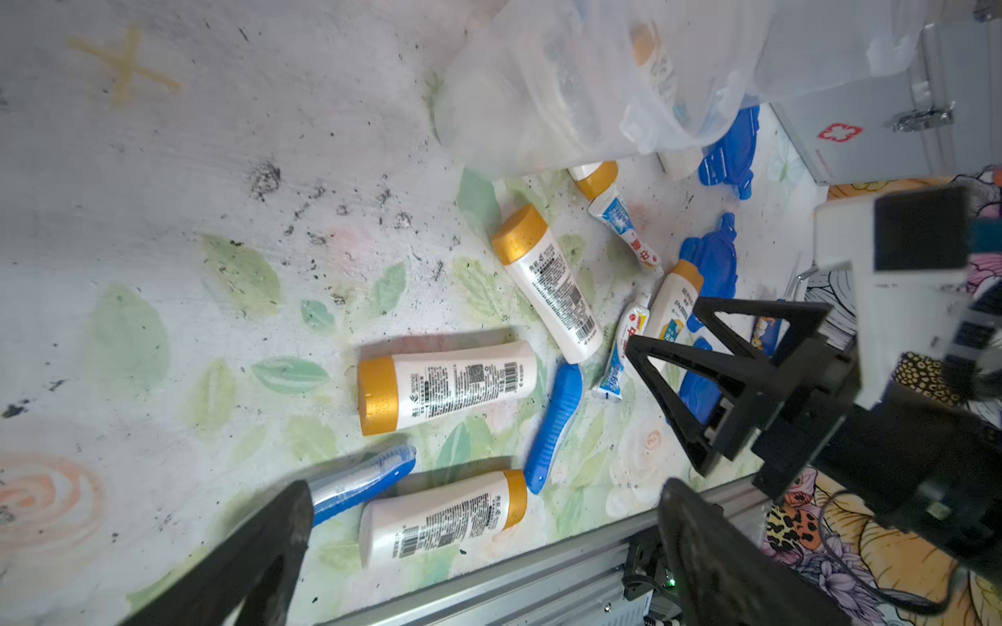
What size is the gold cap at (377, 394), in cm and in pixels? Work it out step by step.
Physical size ≈ 3.9 cm
Endpoints: (375, 359), (380, 433)
Size in the image = sqrt((380 - 375)^2 + (433 - 359)^2) = 74 px
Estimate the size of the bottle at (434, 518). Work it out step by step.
Physical size ≈ 11.4 cm
Endpoints: (359, 537), (526, 496)
Size in the image = sqrt((526 - 359)^2 + (537 - 496)^2) = 172 px
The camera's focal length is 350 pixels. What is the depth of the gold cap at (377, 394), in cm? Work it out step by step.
Distance from the camera = focal length * physical size / size in the image = 350 * 3.9 / 74 = 18.4 cm
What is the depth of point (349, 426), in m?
0.204
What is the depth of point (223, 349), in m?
0.168
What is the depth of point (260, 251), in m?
0.170
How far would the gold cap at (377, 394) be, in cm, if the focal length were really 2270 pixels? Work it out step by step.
Distance from the camera = focal length * physical size / size in the image = 2270 * 3.9 / 74 = 119.6 cm
